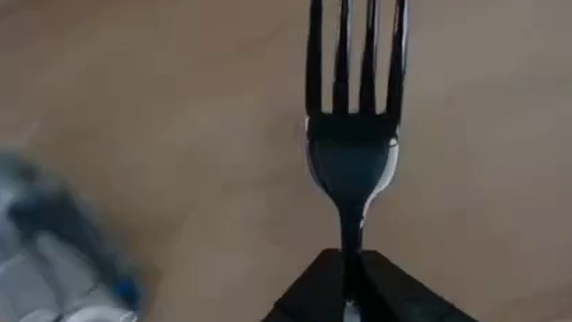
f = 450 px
**Question:** how much further is the surface at (567, 18) than the surface at (377, 261) from the cam
I need it in inches. Roughly is fine. Reply in plain English.
**Answer:** 1 inch.

**Question:** Find the distance between the fork and the camera. I need it in inches. Roughly is fine. Reply in plain English. Don't guess: give "NOT_FOUND" if it isn't shown.
**Answer:** Around 4 inches.

**Question:** Please tell me the depth of the surface at (45, 300) as seen from the camera. I need it in inches. Roughly is fine. Reply in plain English.
**Answer:** I'd say 5 inches.

